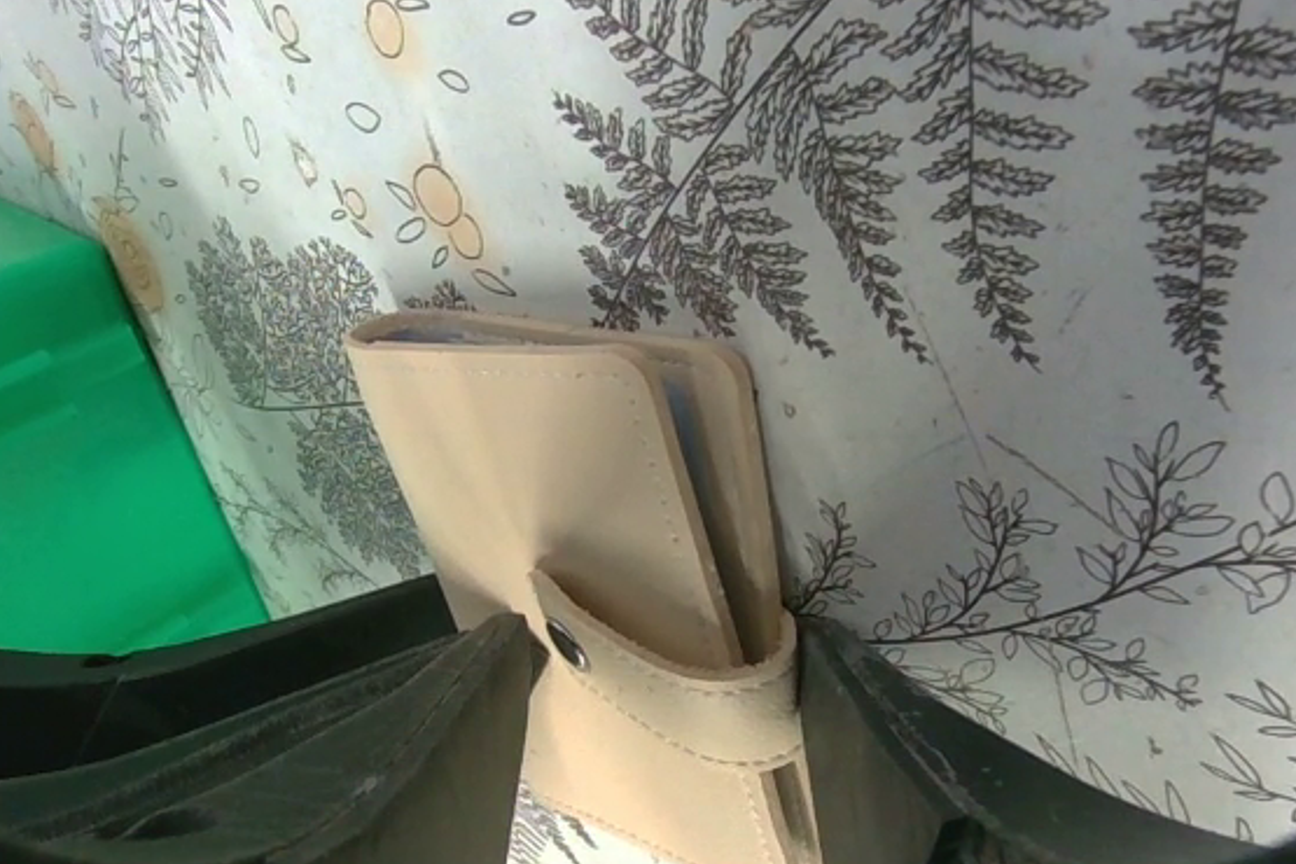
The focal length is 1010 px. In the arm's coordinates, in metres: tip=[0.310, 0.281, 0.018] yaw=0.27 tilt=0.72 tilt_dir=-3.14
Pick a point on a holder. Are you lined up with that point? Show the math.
Holder: at (708, 493)
Going straight down, the gripper lands at: (664, 642)
Gap right in the image ≈ 0.000 m
Gap up in the image ≈ 0.023 m
Image right, in the arm's axes = (cos(yaw), sin(yaw)) = (cos(0.27), sin(0.27)) = (0.964, 0.267)
Image up, in the arm's axes = (-sin(yaw), cos(yaw)) = (-0.267, 0.964)
Move = gap right × image right + gap up × image up = 0.000 × (0.964, 0.267) + 0.023 × (-0.267, 0.964) = (-0.006, 0.022) m
Target = tip + move = (0.310, 0.281) + (-0.006, 0.022) = (0.304, 0.303) m
Distance to move = √((-0.006)² + 0.022²) = 0.023 m
Lined up (within 0.02 m)? 0.023 ≥ 0.02, so no
